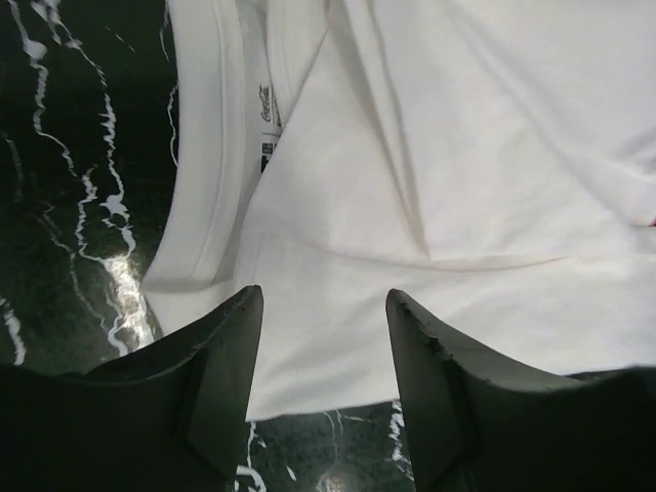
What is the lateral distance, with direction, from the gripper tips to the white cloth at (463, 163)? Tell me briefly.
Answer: Probably 7.3 centimetres right.
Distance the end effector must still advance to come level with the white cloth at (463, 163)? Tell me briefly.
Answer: About 9.2 centimetres, forward only.
